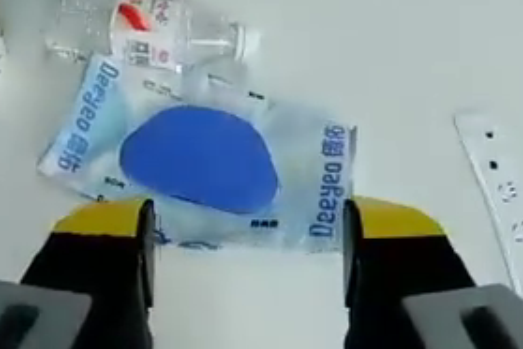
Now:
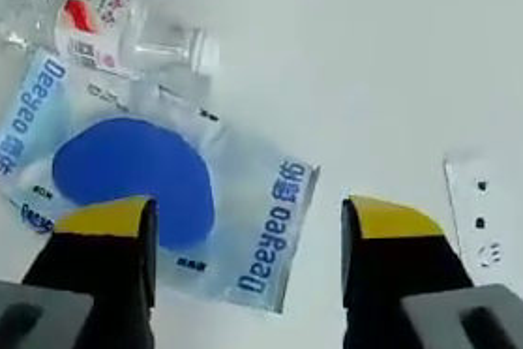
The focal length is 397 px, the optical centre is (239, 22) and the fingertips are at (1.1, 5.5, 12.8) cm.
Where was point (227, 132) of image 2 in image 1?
[275, 107]
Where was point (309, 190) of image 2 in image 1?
[352, 145]
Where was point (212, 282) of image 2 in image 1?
[287, 234]
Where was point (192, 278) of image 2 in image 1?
[267, 234]
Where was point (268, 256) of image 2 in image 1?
[331, 203]
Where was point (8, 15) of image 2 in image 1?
[50, 27]
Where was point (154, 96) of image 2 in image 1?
[205, 85]
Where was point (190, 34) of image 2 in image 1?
[230, 29]
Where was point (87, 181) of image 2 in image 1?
[154, 167]
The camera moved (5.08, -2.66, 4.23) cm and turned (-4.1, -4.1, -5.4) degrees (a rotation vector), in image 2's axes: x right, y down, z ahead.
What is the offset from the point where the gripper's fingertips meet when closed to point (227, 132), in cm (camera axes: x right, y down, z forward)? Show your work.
In image 1: (275, 107)
Lens distortion: small
Corrected for the turn = (275, 107) rotated by (4.1, 4.1, 5.4) degrees = (296, 83)
Disparity in x = 296 − 227 = 69 px
Pixels from centre = 296 − 239 = 57 px
Depth = (focal length × move right − pixels from centre × move ahead) / disparity = (397 × 5.08 − 57 × 4.23) / 69 = (2016.76 − 241.11) / 69 = 1775.65 / 69 = 25.7 cm
Right of the camera ≈ -0.8 cm
Down from the camera ≈ 7.3 cm
From the fingertips = (right, down, depth) − fingertips = (-0.8, 7.3, 25.7) − (1.1, 5.5, 12.8) = (-1.9, 1.8, 12.9) cm
Would the fingertips close on that exact spot? no
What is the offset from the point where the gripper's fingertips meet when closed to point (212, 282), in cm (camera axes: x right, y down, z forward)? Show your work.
In image 1: (287, 234)
Lens distortion: too large to triangulate
Depth ≈ 19.4 cm
Right of the camera ≈ -1.6 cm
Down from the camera ≈ 15.1 cm
From the fingertips = (right, down, depth) − fingertips = (-1.6, 15.1, 19.4) − (1.1, 5.5, 12.8) = (-2.7, 9.6, 6.6) cm
Would the fingertips close on that exact spot? no
